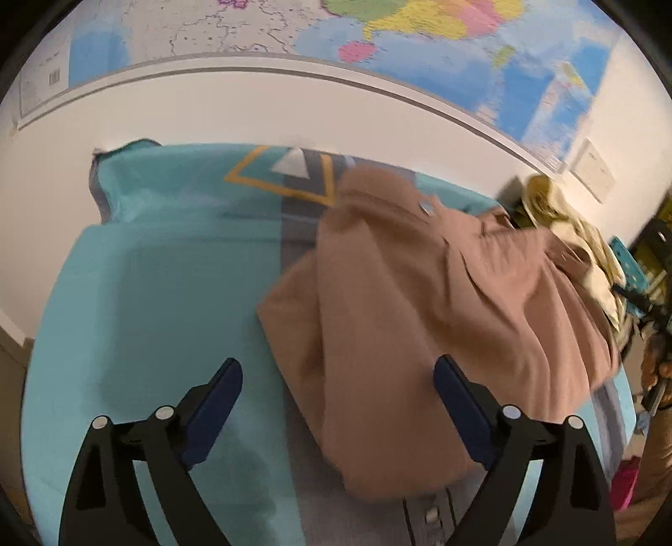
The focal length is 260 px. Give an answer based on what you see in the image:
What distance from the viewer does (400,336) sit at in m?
0.12

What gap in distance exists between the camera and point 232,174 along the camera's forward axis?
0.27 meters

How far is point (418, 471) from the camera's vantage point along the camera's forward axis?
9.3 cm

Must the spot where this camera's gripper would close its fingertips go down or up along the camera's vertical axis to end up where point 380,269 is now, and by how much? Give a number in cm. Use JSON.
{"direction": "up", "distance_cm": 4.7}

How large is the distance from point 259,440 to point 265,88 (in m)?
0.33

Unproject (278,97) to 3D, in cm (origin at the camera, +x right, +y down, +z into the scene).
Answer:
(-6.5, -21.8, 22.9)

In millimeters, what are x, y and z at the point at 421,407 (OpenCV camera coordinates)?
(39, 54, 107)

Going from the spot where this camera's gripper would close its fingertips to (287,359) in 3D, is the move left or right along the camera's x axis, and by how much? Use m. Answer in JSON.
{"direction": "left", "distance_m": 0.027}

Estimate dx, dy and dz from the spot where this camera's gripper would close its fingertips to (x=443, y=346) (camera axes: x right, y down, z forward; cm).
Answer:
(6.4, -0.1, 1.2)

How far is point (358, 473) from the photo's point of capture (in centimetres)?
9.5

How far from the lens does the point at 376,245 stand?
0.16m

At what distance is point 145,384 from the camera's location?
12.5cm

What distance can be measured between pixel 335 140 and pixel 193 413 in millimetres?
313

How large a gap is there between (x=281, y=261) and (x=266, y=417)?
0.13 m

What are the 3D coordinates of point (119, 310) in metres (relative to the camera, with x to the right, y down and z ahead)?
(-0.165, 0.015, 0.147)

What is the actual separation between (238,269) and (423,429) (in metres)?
0.17

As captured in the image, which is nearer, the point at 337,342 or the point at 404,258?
the point at 337,342

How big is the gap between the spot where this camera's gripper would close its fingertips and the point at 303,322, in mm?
31

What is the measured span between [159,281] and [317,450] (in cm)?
17.0

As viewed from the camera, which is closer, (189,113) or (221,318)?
(221,318)

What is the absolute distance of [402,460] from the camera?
97 mm

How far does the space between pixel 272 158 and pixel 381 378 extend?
269 mm

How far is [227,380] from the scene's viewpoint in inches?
3.61

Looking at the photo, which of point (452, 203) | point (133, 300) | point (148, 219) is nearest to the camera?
point (133, 300)

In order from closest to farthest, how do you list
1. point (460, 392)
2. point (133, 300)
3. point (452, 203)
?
1. point (460, 392)
2. point (133, 300)
3. point (452, 203)

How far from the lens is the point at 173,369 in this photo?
138mm

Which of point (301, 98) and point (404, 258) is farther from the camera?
point (301, 98)
